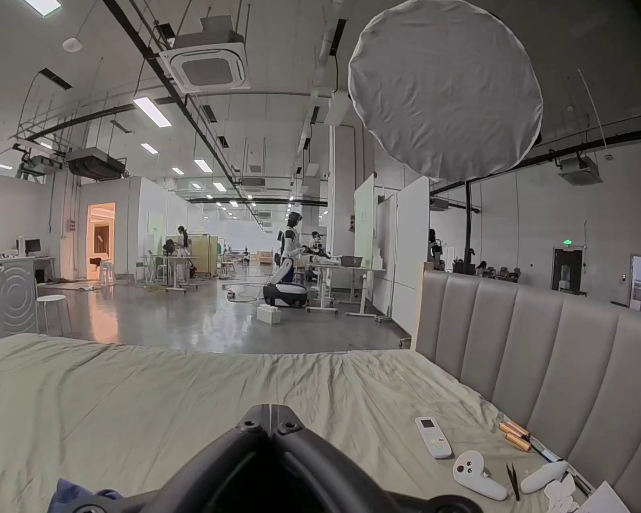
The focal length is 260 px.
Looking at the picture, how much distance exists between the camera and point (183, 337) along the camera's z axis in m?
2.402

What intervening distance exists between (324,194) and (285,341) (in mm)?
5507

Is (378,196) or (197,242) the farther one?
(197,242)

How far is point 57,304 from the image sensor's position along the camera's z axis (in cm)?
151.8

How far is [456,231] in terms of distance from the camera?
858.7cm

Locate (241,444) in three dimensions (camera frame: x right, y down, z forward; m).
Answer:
(-0.024, 0.061, 0.068)

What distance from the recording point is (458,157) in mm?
1045

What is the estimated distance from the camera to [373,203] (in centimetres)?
401.1

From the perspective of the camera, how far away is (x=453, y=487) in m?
0.322

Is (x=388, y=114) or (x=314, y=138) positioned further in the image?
(x=314, y=138)

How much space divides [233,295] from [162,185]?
15.843 feet

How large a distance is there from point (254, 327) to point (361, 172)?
465.0cm

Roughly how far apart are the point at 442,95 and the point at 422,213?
1.921 meters

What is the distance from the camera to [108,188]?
220.66 inches

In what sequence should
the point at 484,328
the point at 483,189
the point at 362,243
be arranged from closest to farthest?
the point at 484,328, the point at 362,243, the point at 483,189

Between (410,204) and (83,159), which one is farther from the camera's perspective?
(83,159)

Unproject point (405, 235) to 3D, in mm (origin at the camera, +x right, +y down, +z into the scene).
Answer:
(1052, -278, 3176)

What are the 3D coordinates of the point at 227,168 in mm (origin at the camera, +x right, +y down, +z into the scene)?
(-2646, -2686, 7249)

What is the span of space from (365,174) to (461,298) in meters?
5.759

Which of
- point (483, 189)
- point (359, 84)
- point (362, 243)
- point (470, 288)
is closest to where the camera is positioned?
point (470, 288)

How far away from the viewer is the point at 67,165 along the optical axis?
171.59 inches

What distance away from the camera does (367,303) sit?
462.1 cm

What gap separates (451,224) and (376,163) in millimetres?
3932
